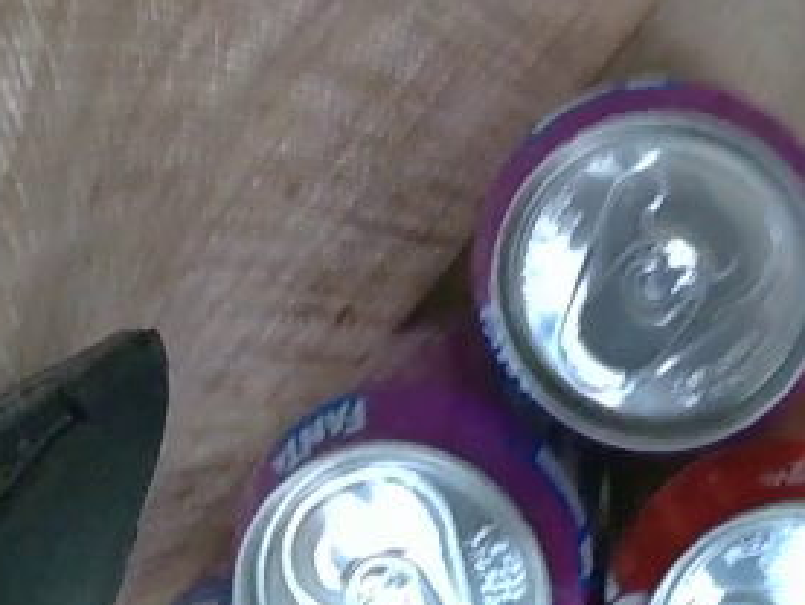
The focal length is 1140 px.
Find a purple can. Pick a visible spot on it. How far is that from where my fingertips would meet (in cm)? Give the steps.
Where the fingertips would meet: pixel (502, 347), depth ≈ 14.9 cm
Purple can: pixel (664, 248), depth ≈ 18.1 cm
Ahead = object depth - fingertip depth = 18.1 - 14.9 = 3.2 cm
Right of the fingertips ≈ 2.5 cm
Down from the fingertips ≈ -1.1 cm
Distance = √(ahead² + right² + down²) = √(3.2² + 2.5² + (-1.1)²) = 4.2 cm
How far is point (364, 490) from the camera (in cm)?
18.5
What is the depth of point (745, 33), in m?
0.28
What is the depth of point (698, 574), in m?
0.19
